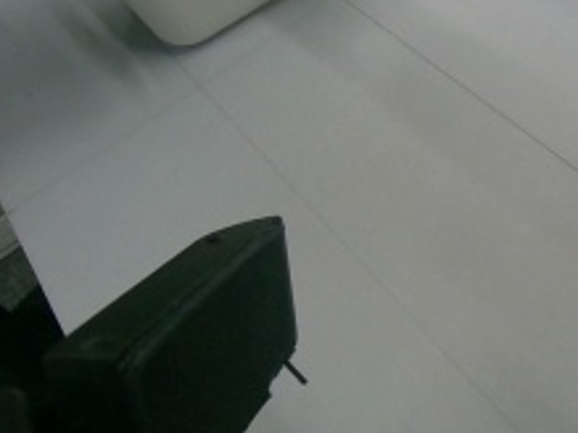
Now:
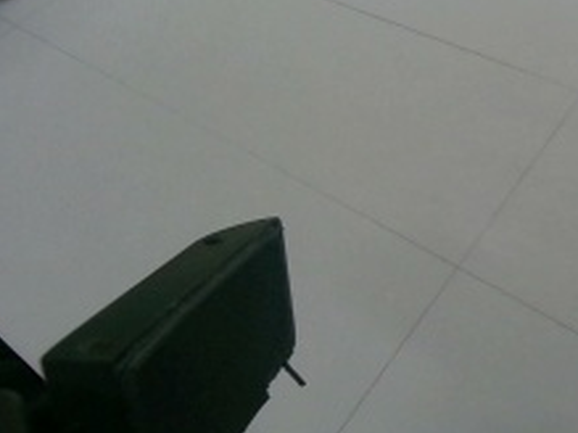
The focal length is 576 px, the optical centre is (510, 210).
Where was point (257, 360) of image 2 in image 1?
on the gripper
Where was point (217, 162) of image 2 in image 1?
[381, 325]
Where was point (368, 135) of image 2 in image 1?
[553, 339]
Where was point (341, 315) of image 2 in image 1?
out of view
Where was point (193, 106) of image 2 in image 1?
[363, 241]
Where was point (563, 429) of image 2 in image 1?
out of view
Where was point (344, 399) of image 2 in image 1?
out of view
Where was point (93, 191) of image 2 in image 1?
hidden
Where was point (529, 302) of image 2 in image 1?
out of view
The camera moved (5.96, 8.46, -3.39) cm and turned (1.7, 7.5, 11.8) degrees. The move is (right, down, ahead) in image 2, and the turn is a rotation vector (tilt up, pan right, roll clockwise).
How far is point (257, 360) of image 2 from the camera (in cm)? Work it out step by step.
Same point in image 1: it moves with the camera, so can't triangulate
Depth ≈ 8.2 cm
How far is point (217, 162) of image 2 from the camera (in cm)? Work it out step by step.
Same point in image 1: (381, 325)
Lens distortion: small
With the camera's turn undone = (381, 325) rotated by (-1.7, -7.5, -11.8) degrees = (328, 380)
Disparity in y = 380 - 162 = 218 px
Pixels from centre = 380 - 210 = 170 px
Depth = (focal length × move down - pixels from centre × move ahead) / disparity = (576 × 8.46 - 170 × (-3.39)) / 218 = (4872.96 - (-576.3)) / 218 = 5449.26 / 218 = 25.0 cm
